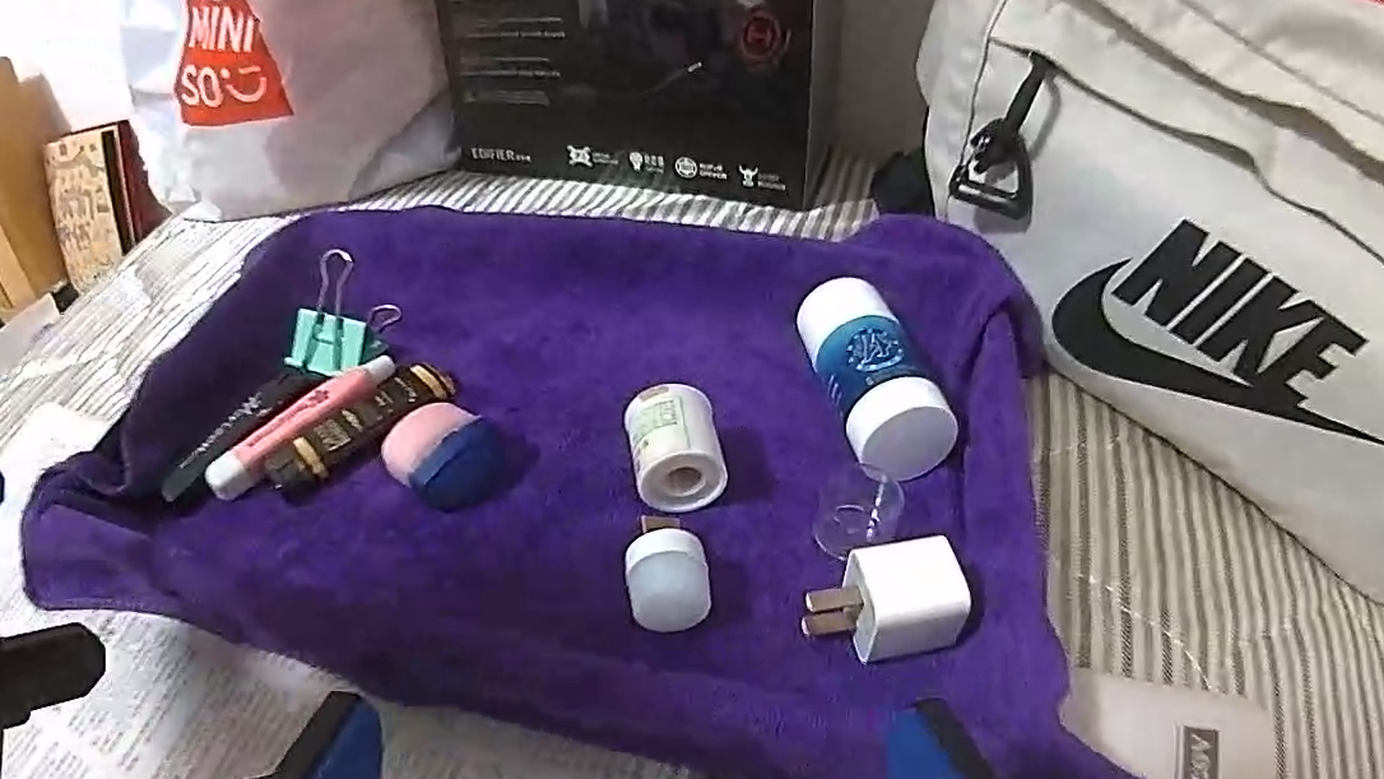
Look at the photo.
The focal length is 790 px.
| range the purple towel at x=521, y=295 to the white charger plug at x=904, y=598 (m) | 0.220 |
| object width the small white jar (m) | 0.027 |
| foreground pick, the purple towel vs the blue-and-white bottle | blue-and-white bottle |
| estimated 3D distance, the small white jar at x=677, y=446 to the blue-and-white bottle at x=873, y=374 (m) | 0.071 |
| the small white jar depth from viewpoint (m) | 0.239 |
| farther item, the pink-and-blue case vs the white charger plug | pink-and-blue case |
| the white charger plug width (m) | 0.032 |
